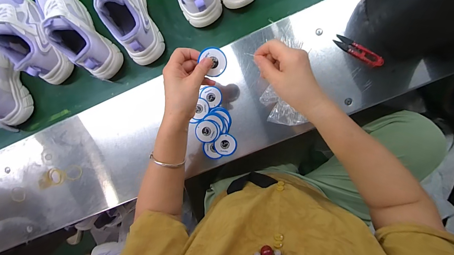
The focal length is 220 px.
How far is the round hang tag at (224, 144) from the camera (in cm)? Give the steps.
Edges: (213, 144), (237, 144)
Real span ≈ 5.0 cm
Apparent span = 237 − 213 = 24 px
Depth = focal length × real span / apparent span = 220 × 5.0 / 24 = 45.8 cm
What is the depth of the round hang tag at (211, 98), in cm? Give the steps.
Edges: (199, 97), (222, 97)
Real span ≈ 5.1 cm
Apparent span = 222 − 199 = 23 px
Depth = focal length × real span / apparent span = 220 × 5.1 / 23 = 48.8 cm
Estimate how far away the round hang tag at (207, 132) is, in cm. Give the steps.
Edges: (194, 131), (219, 131)
Real span ≈ 5.2 cm
Apparent span = 219 − 194 = 25 px
Depth = focal length × real span / apparent span = 220 × 5.2 / 25 = 45.8 cm
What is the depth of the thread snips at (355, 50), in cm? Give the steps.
Edges: (336, 36), (384, 63)
Real span ≈ 11.0 cm
Apparent span = √((384 − 336)² + (63 − 36)²) = 55 px
Depth = focal length × real span / apparent span = 220 × 11.0 / 55 = 44.0 cm
